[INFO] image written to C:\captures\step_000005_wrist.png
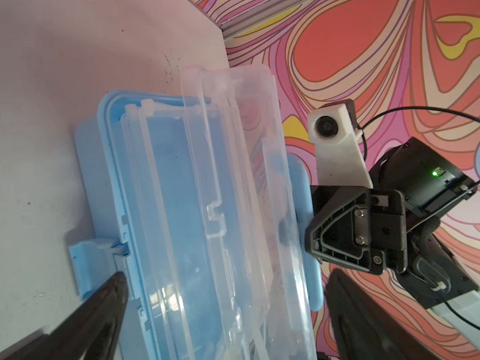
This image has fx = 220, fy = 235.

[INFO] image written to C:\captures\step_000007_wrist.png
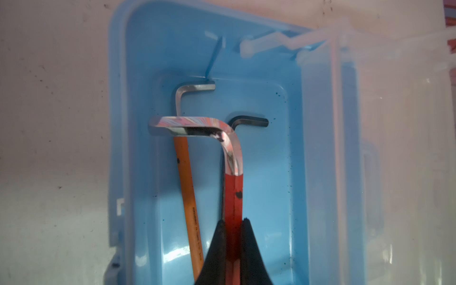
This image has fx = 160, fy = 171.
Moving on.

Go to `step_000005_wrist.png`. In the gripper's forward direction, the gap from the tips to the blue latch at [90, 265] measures 66 millimetres.
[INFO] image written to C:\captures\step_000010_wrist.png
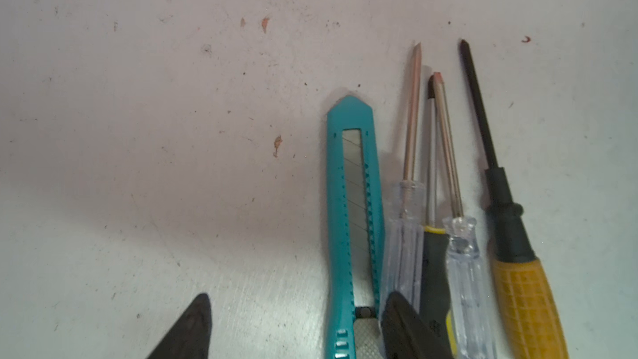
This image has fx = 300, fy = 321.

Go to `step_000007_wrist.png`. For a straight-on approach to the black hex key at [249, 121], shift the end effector 22 millimetres right and 31 millimetres up.
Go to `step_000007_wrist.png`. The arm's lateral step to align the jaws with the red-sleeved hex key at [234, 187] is 4 millimetres right.
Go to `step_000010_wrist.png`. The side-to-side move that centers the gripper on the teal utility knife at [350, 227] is 30 millimetres right.
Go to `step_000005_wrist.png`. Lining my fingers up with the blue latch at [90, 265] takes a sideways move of 110 millimetres left.
